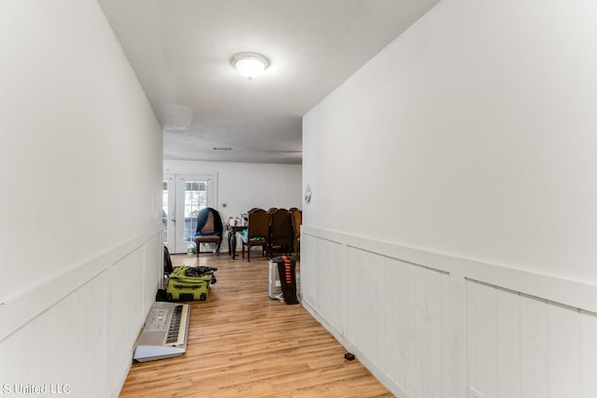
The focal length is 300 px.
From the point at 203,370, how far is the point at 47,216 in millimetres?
1655

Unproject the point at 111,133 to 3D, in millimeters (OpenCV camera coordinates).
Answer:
(-1131, -395, 1832)

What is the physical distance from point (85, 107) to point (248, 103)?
196 centimetres

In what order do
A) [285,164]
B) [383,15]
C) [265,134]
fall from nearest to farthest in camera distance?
[383,15]
[265,134]
[285,164]

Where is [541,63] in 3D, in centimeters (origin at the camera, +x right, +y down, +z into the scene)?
(90, -50, 113)

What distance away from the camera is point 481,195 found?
1.37 metres

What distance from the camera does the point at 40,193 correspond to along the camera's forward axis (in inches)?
40.7

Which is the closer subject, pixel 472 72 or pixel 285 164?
pixel 472 72

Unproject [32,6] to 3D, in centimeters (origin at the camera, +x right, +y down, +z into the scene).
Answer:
(-86, -63, 98)

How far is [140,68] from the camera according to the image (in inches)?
93.3

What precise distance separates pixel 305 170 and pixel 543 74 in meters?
2.64

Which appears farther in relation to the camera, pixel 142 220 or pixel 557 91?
pixel 142 220

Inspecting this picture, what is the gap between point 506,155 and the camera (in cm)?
125

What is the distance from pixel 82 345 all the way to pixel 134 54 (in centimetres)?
186

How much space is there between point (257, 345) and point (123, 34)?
2.50 metres

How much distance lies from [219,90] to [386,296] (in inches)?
89.8

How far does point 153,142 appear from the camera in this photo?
11.6 feet

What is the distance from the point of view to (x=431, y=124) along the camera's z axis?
5.45ft

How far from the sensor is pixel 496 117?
1300mm

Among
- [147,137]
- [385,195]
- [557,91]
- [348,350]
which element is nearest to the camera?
[557,91]

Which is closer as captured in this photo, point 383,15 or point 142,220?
point 383,15

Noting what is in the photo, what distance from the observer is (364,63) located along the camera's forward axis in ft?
7.54

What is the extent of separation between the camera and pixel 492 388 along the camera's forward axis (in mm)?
1305
